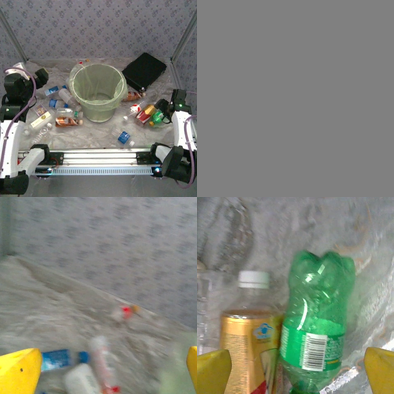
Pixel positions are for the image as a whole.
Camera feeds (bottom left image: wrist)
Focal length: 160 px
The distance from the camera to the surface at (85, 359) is 41.0 cm.
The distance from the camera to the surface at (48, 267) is 63.2 cm.
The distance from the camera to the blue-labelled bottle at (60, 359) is 37.2 cm.
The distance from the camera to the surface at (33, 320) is 46.8 cm.
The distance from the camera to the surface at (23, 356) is 8.1 cm.
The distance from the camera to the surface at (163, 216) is 45.8 cm.
